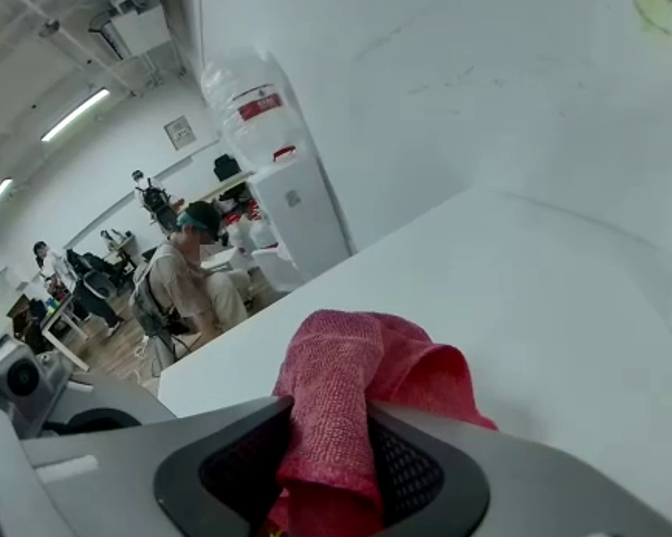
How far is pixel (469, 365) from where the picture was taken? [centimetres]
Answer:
15.9 cm
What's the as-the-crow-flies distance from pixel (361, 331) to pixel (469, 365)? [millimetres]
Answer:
110 mm
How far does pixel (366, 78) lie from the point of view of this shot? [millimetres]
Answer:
457 mm
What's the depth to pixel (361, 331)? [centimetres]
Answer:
11.6 cm
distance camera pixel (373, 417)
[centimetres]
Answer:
7.7 cm
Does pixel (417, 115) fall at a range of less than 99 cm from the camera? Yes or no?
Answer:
yes
